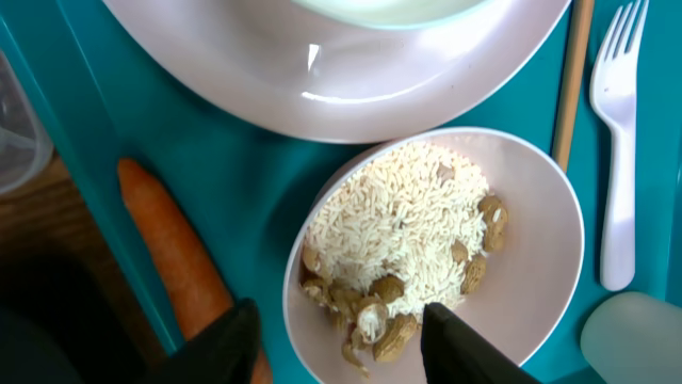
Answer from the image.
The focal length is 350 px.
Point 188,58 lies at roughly 11.9 cm from the camera.
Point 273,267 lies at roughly 16.5 cm from the camera.
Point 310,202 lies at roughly 15.9 cm from the camera.
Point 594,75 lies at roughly 16.2 cm from the camera.
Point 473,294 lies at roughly 17.5 cm from the camera.
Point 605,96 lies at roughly 16.6 cm from the camera.
